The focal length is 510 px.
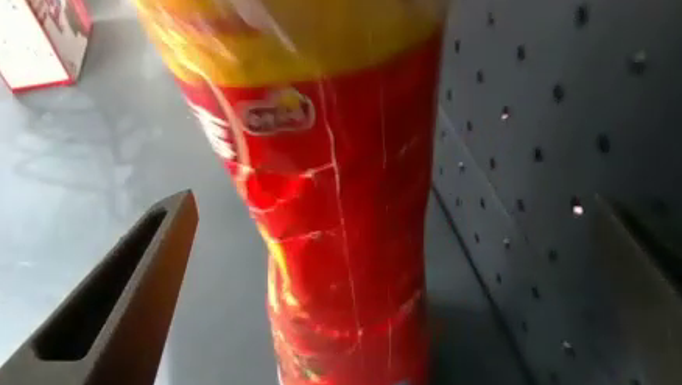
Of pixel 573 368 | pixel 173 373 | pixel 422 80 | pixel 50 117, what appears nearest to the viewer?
pixel 422 80

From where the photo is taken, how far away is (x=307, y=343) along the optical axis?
13.9cm

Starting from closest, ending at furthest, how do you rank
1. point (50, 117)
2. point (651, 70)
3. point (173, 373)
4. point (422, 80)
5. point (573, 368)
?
point (422, 80) < point (651, 70) < point (573, 368) < point (173, 373) < point (50, 117)

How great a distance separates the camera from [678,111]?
4.35 inches

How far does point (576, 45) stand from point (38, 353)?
0.476 ft

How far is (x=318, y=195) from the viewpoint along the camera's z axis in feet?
0.309

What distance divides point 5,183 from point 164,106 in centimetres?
10.9

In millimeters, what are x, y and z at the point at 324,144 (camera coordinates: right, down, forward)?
(-3, -8, 86)

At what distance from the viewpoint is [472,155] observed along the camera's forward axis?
0.230 meters

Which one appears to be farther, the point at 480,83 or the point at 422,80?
the point at 480,83

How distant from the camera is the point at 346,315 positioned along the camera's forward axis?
125 mm

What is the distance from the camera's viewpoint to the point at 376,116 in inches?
3.32

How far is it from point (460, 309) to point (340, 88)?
0.190 metres

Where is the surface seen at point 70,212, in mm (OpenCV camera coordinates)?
(-157, 12, 300)

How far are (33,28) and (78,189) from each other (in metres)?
0.124

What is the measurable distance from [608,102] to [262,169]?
3.81 inches

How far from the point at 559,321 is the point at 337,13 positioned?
15.5 cm

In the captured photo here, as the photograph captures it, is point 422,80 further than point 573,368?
No

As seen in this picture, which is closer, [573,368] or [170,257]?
[170,257]

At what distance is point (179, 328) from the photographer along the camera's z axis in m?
0.250

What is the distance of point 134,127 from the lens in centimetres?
35.0

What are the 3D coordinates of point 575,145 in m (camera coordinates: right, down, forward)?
(0.071, -0.014, 0.152)

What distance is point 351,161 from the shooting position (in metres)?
0.089
